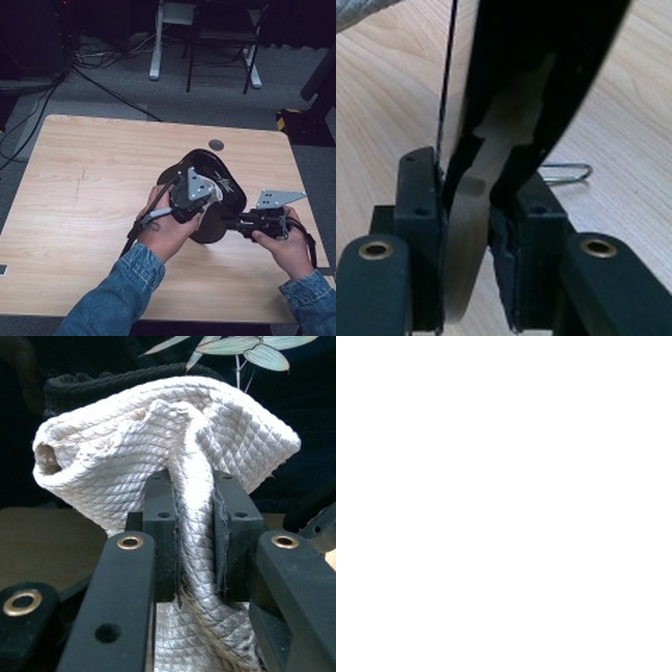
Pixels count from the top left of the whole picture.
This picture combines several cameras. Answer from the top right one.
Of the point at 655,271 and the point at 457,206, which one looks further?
the point at 655,271

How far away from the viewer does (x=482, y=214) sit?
0.079 meters

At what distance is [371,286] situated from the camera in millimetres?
59

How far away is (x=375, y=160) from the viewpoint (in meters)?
0.248

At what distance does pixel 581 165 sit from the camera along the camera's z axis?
246 millimetres

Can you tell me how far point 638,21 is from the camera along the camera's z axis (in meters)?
0.328

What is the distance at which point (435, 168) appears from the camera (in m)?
0.094

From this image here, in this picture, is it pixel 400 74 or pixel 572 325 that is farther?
pixel 400 74

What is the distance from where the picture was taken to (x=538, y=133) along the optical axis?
6.2 cm

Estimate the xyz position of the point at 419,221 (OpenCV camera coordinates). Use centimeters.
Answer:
(-1.5, 1.0, 7.4)

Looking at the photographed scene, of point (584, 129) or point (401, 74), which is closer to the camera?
point (584, 129)

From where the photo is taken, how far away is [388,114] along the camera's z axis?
27.2 centimetres

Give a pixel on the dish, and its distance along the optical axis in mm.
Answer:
(556, 8), 46 mm

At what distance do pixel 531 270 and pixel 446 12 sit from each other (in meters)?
0.308

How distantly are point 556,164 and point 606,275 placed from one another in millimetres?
181

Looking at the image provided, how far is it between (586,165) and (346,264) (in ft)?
0.642

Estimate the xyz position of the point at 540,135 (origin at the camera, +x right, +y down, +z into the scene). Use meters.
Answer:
(0.005, -0.005, 0.063)
